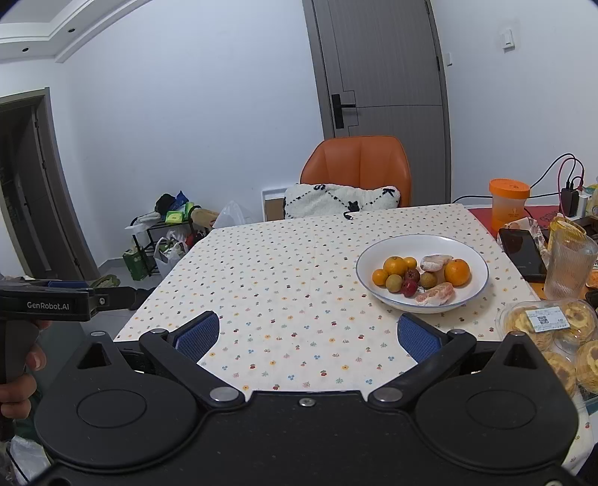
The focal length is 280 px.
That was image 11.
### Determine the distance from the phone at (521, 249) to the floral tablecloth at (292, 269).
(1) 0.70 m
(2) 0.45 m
2

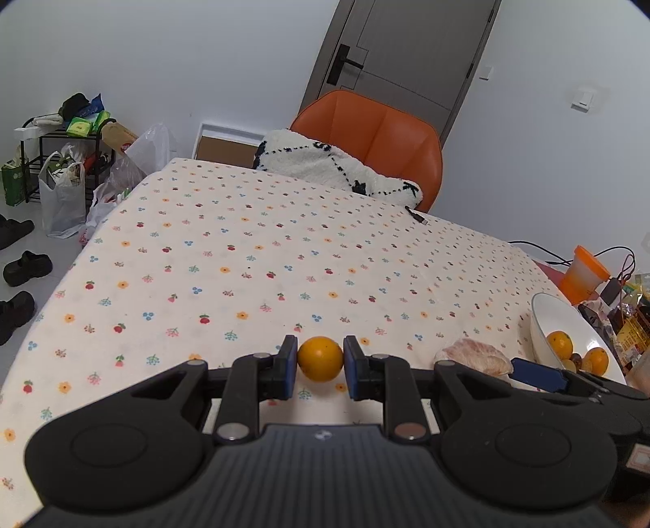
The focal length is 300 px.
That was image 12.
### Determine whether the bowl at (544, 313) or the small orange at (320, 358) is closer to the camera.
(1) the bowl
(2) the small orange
2

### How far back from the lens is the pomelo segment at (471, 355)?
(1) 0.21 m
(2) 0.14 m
1

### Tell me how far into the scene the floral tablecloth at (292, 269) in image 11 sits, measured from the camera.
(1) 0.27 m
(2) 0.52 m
2

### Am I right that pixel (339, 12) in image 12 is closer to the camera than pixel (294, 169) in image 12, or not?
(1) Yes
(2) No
2

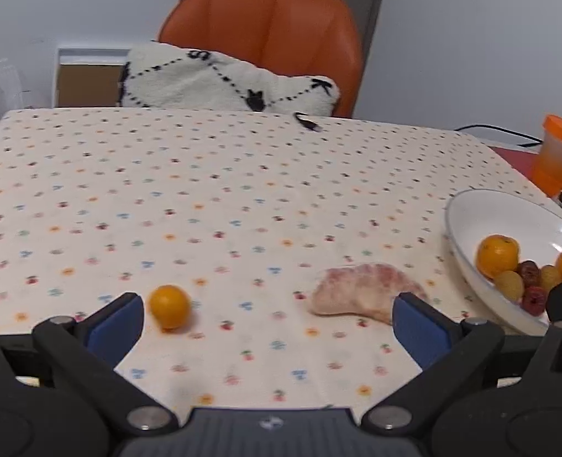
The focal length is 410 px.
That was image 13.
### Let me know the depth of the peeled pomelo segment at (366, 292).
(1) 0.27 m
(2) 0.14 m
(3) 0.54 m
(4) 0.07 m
1

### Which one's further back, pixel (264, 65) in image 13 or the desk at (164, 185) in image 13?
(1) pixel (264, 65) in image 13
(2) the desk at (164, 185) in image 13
1

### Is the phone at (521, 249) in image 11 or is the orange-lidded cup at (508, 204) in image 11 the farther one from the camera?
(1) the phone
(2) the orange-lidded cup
2

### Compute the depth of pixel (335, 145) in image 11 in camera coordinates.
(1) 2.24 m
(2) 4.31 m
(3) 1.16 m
3

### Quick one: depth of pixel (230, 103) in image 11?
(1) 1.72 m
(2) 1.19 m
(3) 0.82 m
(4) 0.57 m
1

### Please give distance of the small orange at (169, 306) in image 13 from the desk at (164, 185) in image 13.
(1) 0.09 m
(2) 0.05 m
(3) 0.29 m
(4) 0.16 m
4

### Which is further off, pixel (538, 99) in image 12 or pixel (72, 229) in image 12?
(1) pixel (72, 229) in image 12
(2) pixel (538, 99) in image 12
1

